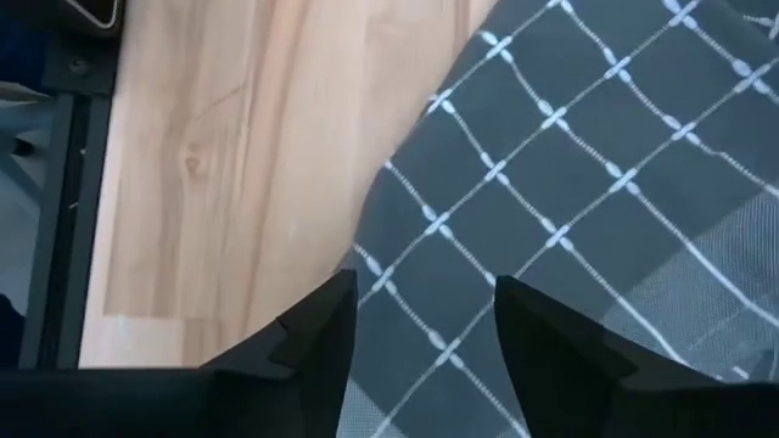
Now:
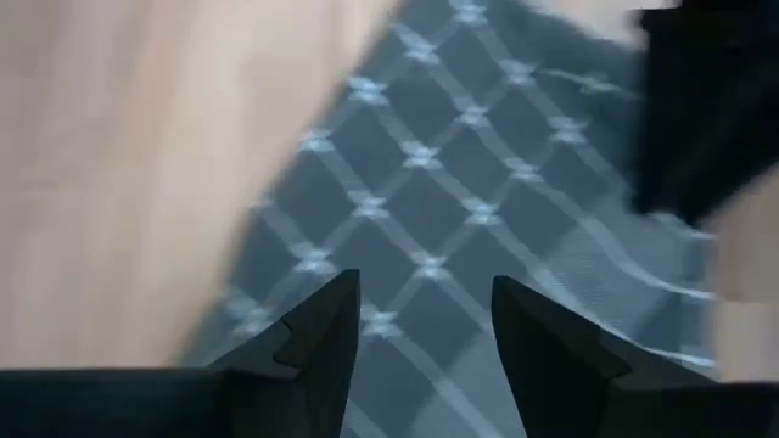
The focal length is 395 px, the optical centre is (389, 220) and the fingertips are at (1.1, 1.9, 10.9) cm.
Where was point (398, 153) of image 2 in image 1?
[537, 114]
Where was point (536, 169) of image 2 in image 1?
[691, 128]
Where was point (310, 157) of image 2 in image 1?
[433, 119]
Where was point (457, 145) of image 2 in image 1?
[593, 105]
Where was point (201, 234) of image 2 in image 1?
[328, 193]
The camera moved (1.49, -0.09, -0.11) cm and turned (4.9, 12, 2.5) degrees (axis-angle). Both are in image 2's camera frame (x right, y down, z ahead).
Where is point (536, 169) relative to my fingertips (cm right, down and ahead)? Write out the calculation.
Match in image 1: (691, 128)
Lens distortion: small
With the camera's turn undone = (691, 128) rotated by (-4.9, -12, -2.5) degrees = (570, 162)
Disparity in x = 570 − 536 = 34 px
Pixels from centre = 570 − 389 = 181 px
Depth = (focal length × move right − pixels from centre × move ahead) / disparity = (395 × 1.49 − 181 × (-0.11)) / 34 = (588.55 − (-19.91)) / 34 = 608.46 / 34 = 17.9 cm
Right of the camera = (x − centre x) × depth / focal length = (536 − 389) × 17.9 / 395 = 6.7 cm
Down from the camera = (y − centre y) × depth / focal length = (169 − 220) × 17.9 / 395 = -2.3 cm
From the fingertips = (right, down, depth) − fingertips = (6.7, -2.3, 17.9) − (1.1, 1.9, 10.9) = (5.6, -4.2, 7.0) cm
Between the fingers? no
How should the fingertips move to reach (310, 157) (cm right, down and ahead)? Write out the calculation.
Match in image 1: (433, 119)
Lens distortion: small
With the camera's turn undone = (433, 119) rotated by (-4.9, -12, -2.5) degrees = (346, 154)
Disparity in x = 346 − 310 = 36 px
Pixels from centre = 346 − 389 = -43 px
Depth = (focal length × move right − pixels from centre × move ahead) / disparity = (395 × 1.49 − (-43) × (-0.11)) / 36 = (588.55 − 4.73) / 36 = 583.82 / 36 = 16.2 cm
Right of the camera = (x − centre x) × depth / focal length = (310 − 389) × 16.2 / 395 = -3.2 cm
Down from the camera = (y − centre y) × depth / focal length = (157 − 220) × 16.2 / 395 = -2.6 cm
From the fingertips = (right, down, depth) − fingertips = (-3.2, -2.6, 16.2) − (1.1, 1.9, 10.9) = (-4.3, -4.5, 5.3) cm
Between the fingers? no
